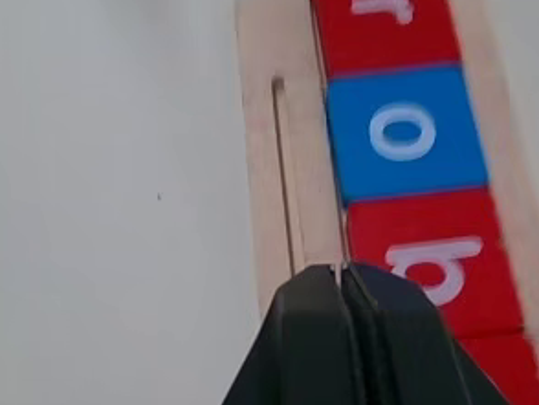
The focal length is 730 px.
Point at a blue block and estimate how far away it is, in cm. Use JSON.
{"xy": [404, 129], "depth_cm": 14.8}
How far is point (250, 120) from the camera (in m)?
0.17
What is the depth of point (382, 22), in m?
0.16
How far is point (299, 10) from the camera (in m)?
0.18
